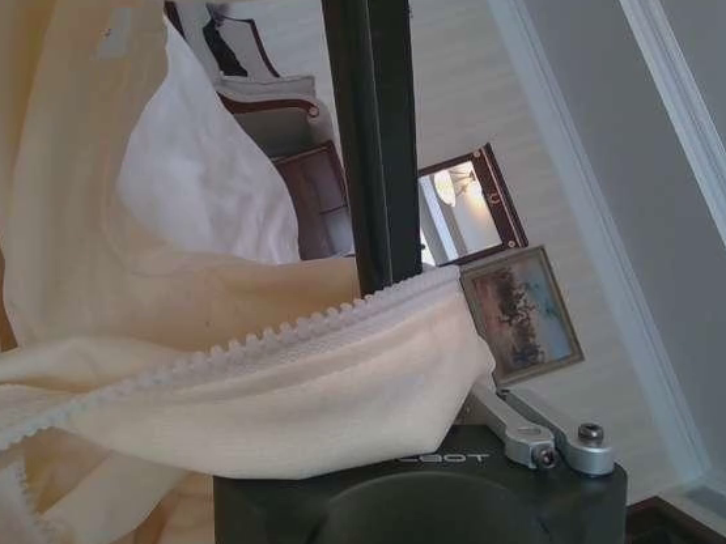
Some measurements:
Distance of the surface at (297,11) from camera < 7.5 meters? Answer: Yes
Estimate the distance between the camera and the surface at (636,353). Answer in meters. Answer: 3.4
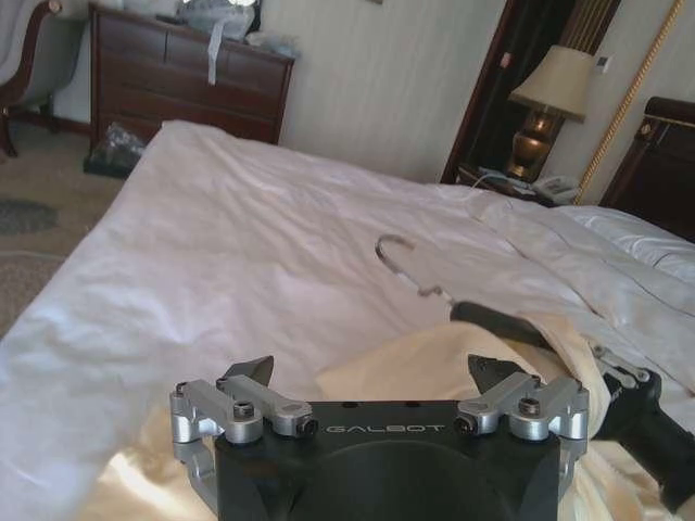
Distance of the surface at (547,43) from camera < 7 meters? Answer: Yes
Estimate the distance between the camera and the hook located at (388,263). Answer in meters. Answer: 0.9
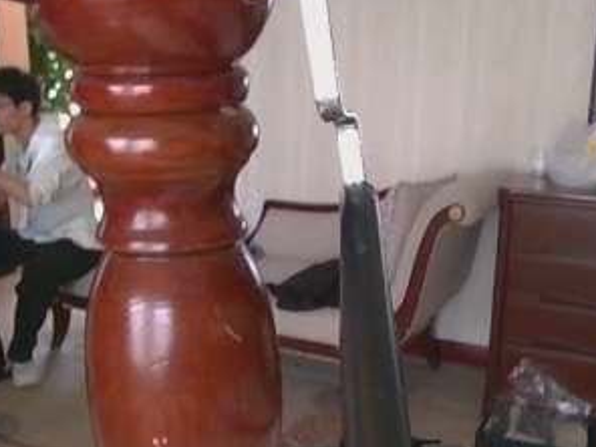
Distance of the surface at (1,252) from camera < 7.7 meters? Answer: Yes
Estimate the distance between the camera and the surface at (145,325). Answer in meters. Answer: 0.3
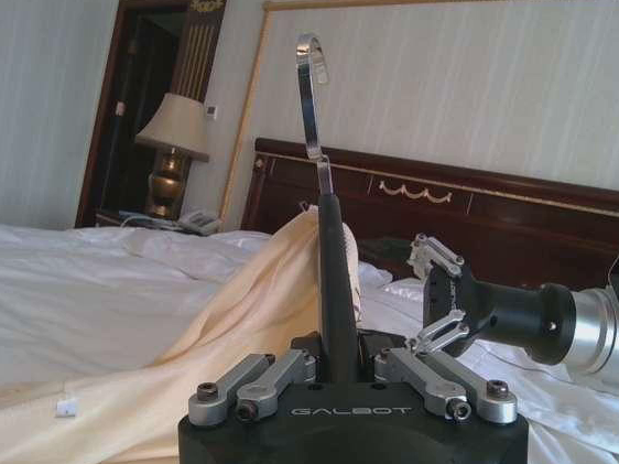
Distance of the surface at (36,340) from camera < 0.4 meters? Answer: No
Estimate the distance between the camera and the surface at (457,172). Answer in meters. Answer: 1.9
